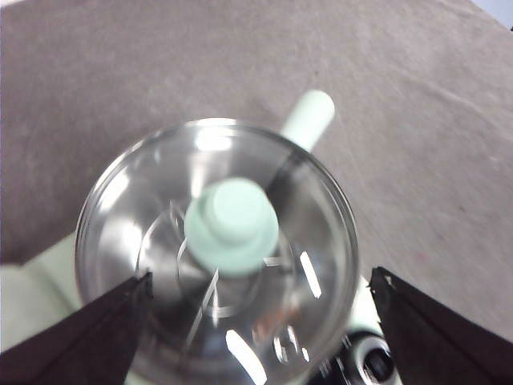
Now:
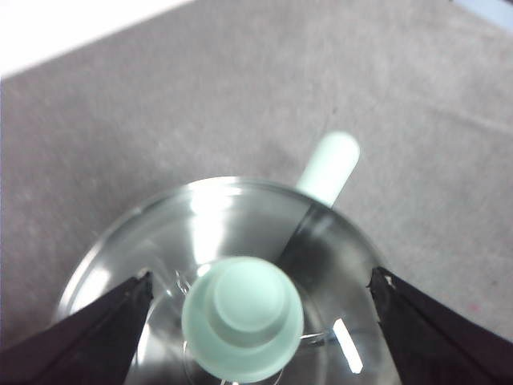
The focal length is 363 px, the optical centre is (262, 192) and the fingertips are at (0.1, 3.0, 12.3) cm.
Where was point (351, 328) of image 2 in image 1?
[314, 261]
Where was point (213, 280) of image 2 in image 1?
[211, 193]
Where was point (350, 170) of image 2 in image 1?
[325, 126]
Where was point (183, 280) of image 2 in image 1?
[177, 210]
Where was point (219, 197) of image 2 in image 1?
[213, 136]
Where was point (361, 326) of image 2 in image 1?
[323, 259]
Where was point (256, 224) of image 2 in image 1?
[242, 165]
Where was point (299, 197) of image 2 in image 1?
[283, 142]
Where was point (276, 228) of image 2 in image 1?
[260, 171]
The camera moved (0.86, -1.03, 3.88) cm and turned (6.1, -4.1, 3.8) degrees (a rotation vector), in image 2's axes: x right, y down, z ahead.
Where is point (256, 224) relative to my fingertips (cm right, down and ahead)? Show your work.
In image 1: (242, 165)
Lens distortion: small
With the camera's turn undone = (242, 165) rotated by (-6.1, 4.1, -3.8) degrees = (268, 204)
Disparity in y = 204 − 224 = -20 px
Pixels from centre = 204 − 192 = 12 px
Depth = (focal length × move down − pixels from centre × move ahead) ÷ disparity = (363 × (-1.03) − 12 × 3.88) ÷ (-20) = (-373.89 − 46.56) ÷ (-20) = -420.45 ÷ (-20) = 21.0 cm
Right of the camera = (x − centre x) × depth ÷ focal length = (256 − 262) × 21.0 ÷ 363 = -0.3 cm
Down from the camera = (y − centre y) × depth ÷ focal length = (224 − 192) × 21.0 ÷ 363 = 1.9 cm
Offset = (right, down, depth) − fingertips = (-0.3, 1.9, 21.0) − (0.1, 3.0, 12.3) = (-0.4, -1.1, 8.7) cm
Between the fingers? no
